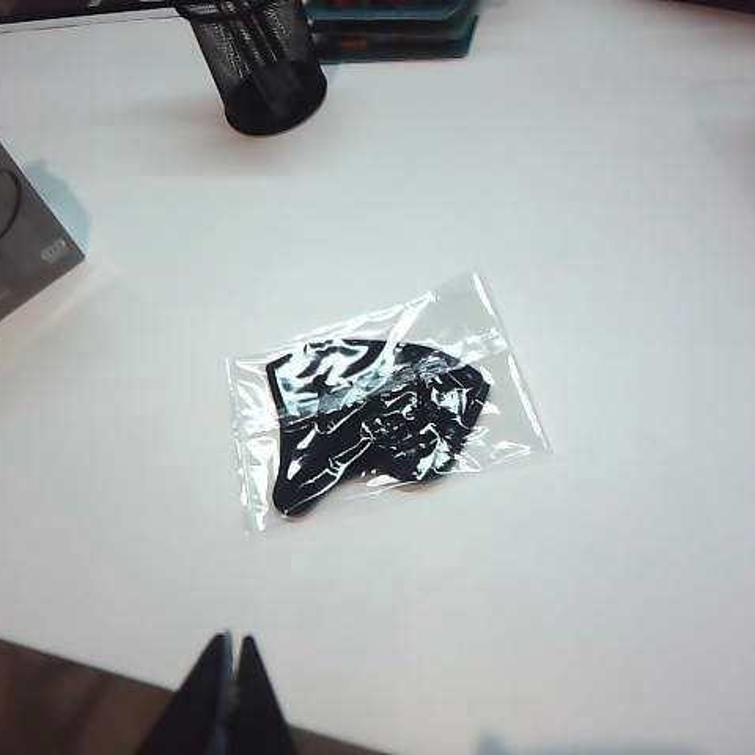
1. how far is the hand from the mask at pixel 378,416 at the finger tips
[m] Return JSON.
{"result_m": 0.301}
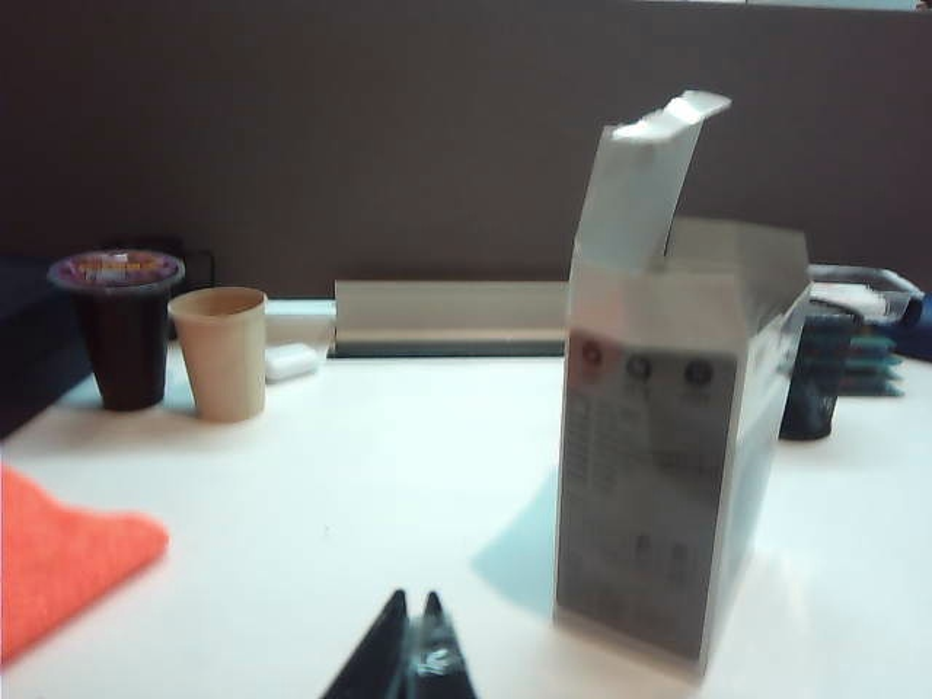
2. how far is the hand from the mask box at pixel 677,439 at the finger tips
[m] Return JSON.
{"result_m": 0.204}
